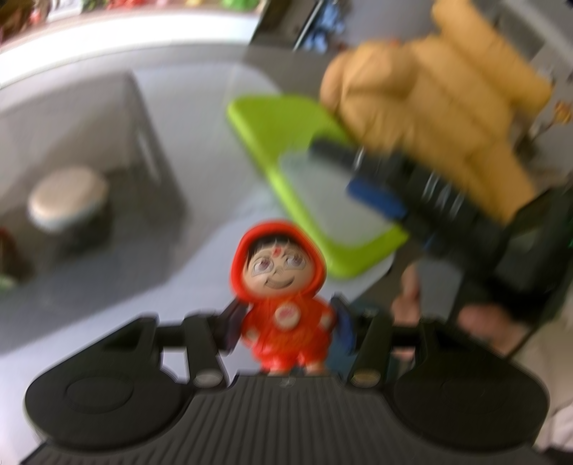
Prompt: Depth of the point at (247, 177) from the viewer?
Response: approximately 41.2 centimeters

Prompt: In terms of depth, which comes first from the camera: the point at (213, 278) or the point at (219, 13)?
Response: the point at (213, 278)

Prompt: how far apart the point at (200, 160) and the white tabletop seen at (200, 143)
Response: approximately 3.9 centimeters

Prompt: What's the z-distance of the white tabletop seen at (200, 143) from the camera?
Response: approximately 40.7 centimeters

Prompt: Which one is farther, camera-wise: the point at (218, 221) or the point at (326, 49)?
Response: the point at (326, 49)

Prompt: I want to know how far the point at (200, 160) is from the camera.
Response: approximately 39.0 centimeters

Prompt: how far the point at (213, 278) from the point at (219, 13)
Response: approximately 174.1 centimeters

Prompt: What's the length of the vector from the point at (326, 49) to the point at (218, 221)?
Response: approximately 243.9 centimeters

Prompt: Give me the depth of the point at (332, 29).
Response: approximately 190.9 centimeters

